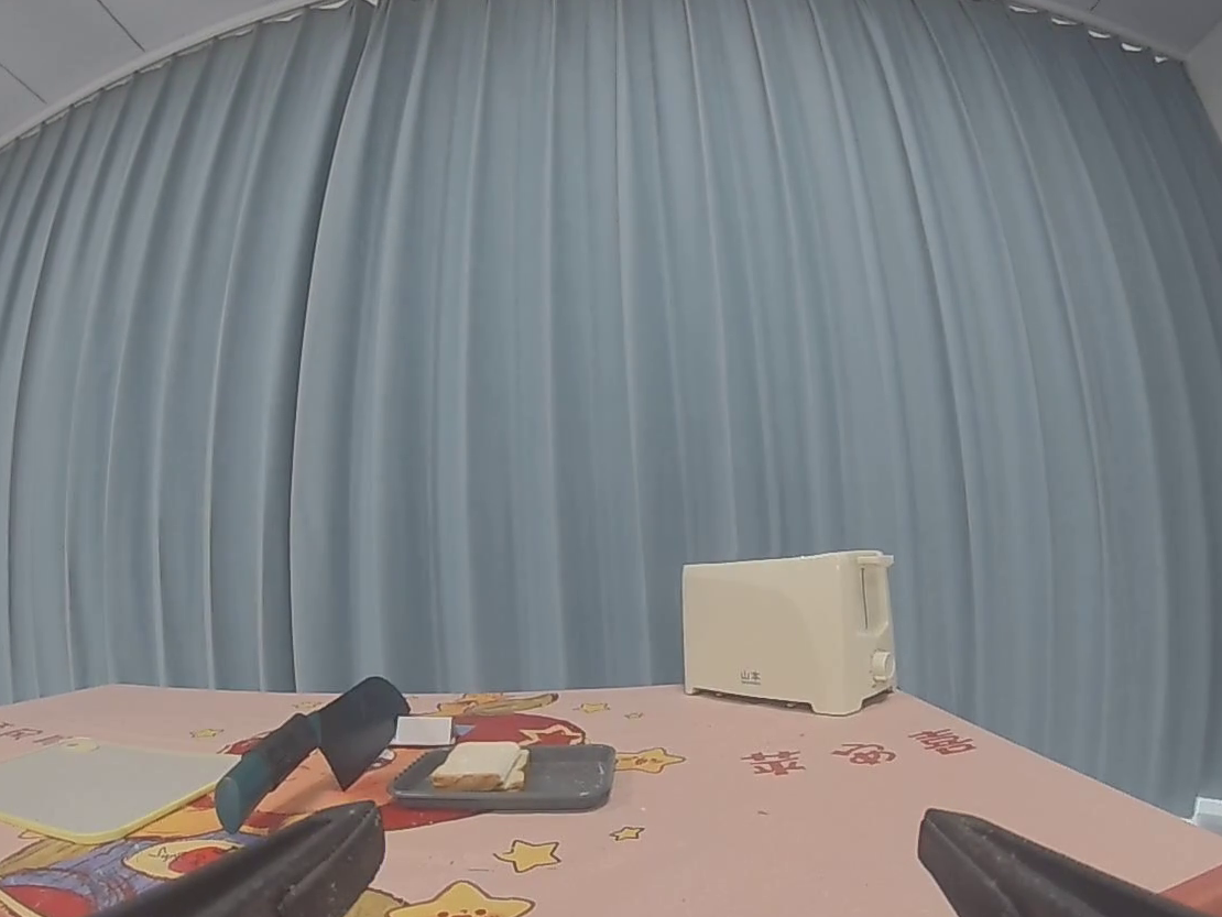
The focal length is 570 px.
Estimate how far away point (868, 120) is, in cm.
129.5
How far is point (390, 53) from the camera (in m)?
1.303
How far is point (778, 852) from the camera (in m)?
0.280
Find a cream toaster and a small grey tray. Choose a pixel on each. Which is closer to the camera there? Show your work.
Cream toaster: pixel (799, 632), depth ≈ 56.0 cm
Small grey tray: pixel (564, 778), depth ≈ 38.8 cm
Compare the depths: 38.8 < 56.0
Closer: small grey tray
